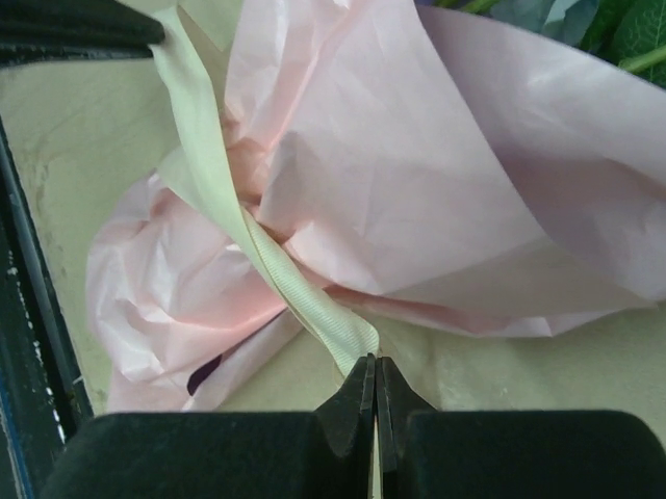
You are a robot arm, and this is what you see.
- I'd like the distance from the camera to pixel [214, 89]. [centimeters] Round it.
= 17
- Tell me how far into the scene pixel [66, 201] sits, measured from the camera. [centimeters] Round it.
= 38
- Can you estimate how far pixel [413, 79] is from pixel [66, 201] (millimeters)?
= 356
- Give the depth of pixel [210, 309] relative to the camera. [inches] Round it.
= 9
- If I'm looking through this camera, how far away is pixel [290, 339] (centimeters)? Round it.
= 24
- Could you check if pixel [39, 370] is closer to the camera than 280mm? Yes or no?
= no
